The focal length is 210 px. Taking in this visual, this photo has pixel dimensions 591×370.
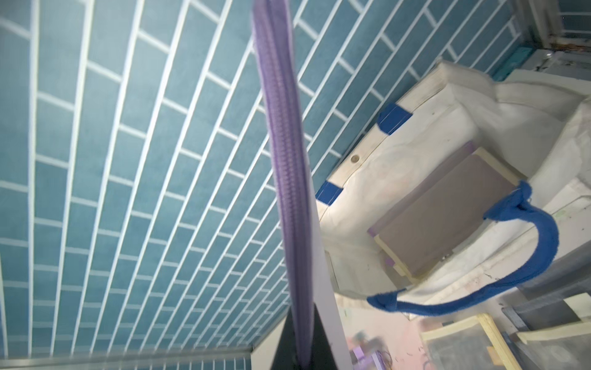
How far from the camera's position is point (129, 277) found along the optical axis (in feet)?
1.541

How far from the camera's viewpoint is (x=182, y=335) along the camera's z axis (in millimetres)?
664

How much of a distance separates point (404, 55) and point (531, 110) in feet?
0.726

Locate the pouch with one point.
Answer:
[288, 179]

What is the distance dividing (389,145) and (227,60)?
26.5cm

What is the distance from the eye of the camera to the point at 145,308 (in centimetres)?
54.4

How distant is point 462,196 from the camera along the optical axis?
0.341m

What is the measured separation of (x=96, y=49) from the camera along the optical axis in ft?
0.827

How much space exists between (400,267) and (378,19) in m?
0.397

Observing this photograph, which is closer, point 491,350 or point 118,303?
point 491,350

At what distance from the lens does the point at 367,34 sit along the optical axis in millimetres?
323

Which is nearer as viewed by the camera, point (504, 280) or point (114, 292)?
point (504, 280)

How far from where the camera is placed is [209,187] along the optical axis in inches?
15.64

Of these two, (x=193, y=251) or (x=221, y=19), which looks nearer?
(x=221, y=19)

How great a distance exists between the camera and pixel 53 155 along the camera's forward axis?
0.299 m

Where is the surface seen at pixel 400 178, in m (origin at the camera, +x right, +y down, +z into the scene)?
(0.181, -0.020, 0.367)

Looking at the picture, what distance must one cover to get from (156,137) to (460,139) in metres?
0.478

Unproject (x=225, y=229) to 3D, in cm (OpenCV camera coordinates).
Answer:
(-16.2, 8.3, 46.6)
